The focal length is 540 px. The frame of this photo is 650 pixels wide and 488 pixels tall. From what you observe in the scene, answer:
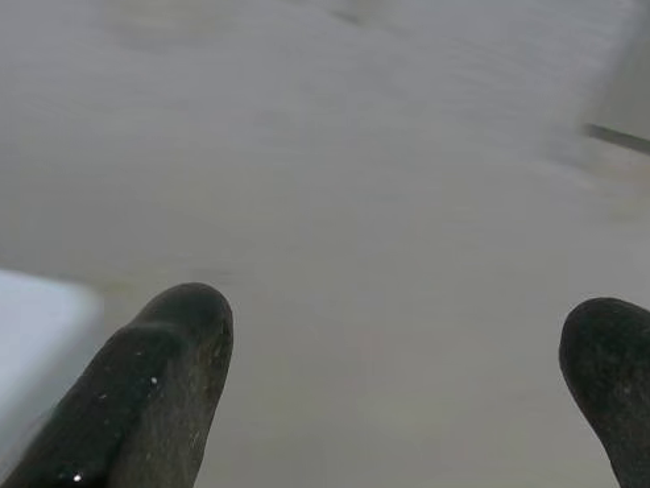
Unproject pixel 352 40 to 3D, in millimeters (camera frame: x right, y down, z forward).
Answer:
(16, -115, 307)

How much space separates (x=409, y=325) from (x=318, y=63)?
19.5 centimetres

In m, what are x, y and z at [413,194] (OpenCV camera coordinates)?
(0.058, -0.032, 0.348)

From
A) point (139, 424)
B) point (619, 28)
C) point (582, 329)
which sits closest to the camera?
point (139, 424)

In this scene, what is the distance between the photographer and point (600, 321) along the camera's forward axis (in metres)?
0.089

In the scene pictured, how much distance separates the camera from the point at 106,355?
2.82 inches

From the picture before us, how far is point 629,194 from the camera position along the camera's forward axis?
334 millimetres

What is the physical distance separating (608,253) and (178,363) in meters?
0.354

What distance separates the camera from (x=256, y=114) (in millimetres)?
331

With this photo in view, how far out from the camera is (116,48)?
321 mm

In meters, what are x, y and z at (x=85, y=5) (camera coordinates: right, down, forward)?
(-0.133, -0.132, 0.312)

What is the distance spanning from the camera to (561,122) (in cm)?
31.7

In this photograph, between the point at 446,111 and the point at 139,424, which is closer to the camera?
the point at 139,424

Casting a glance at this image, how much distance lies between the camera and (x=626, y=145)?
0.319 m

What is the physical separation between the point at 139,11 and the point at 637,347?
1.026 feet

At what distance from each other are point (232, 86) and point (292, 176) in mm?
64

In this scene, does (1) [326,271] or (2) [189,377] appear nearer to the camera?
(2) [189,377]

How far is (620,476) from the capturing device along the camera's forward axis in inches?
3.11

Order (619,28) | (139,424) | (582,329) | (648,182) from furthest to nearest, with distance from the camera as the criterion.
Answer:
(648,182) > (619,28) > (582,329) > (139,424)

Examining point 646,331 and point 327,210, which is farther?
point 327,210

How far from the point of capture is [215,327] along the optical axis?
0.299ft

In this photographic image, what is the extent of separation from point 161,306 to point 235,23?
0.258 m
